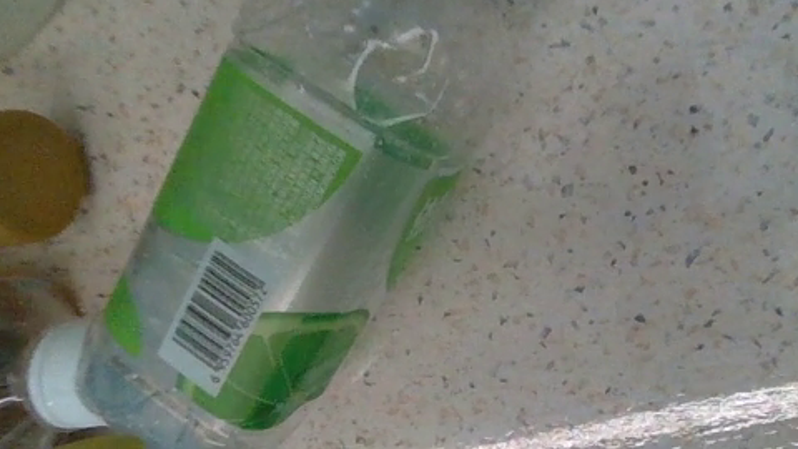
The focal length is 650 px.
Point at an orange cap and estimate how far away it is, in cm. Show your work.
Pixel: (2, 173)
Opposite edges: (8, 110), (8, 246)
Span in pixels = 246 − 110 = 136 px
True span ≈ 3.9 cm
Distance from the camera = focal length × true span ÷ span in pixels = 650 × 3.9 ÷ 136 = 18.6 cm
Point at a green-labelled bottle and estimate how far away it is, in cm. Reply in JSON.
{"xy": [285, 212], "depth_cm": 13.3}
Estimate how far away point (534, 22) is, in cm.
17.0
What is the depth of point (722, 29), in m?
0.159
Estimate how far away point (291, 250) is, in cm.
13.5
